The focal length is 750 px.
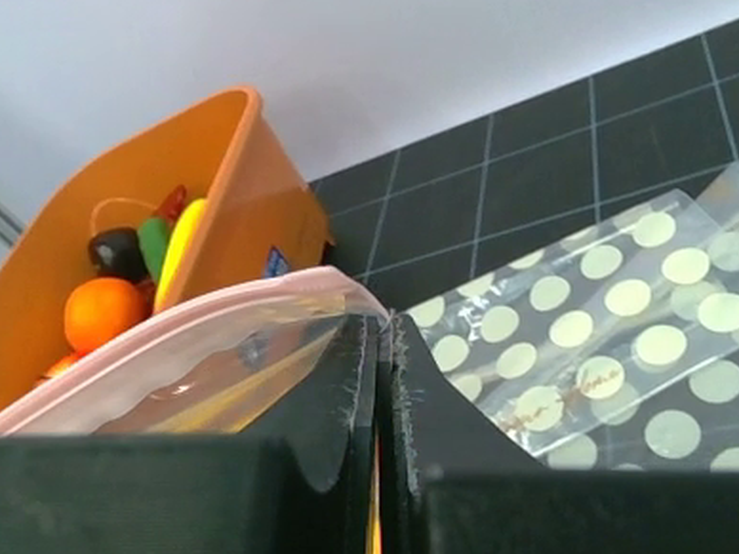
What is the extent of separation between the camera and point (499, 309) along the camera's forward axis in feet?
1.728

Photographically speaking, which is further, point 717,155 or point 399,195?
point 399,195

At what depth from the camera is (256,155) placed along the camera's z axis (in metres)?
0.611

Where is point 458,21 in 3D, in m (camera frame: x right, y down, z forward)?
(0.086, -0.248, 0.712)

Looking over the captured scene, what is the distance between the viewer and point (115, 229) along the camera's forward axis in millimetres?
761

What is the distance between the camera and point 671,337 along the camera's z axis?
44.3 centimetres

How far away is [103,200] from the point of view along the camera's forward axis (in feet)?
2.567

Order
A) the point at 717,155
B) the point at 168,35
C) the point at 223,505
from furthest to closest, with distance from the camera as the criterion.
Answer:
the point at 168,35 > the point at 717,155 > the point at 223,505

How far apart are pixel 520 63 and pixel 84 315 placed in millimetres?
475

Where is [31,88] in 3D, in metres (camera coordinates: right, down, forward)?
(-0.395, -0.221, 0.872)

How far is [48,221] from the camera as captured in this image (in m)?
0.746

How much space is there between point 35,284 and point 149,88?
0.264 m

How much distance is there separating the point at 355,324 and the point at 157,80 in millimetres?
764

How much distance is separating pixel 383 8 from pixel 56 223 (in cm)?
38.9

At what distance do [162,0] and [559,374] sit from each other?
557 millimetres

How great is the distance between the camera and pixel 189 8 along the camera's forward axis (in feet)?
2.479

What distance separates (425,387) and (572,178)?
538 millimetres

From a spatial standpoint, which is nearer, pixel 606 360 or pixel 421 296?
pixel 606 360

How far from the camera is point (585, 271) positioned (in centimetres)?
51.0

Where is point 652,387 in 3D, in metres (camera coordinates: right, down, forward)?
(0.165, 0.064, 0.430)

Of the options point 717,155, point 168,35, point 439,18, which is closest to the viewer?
point 717,155

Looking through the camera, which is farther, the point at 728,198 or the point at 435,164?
the point at 435,164

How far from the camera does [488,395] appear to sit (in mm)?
482
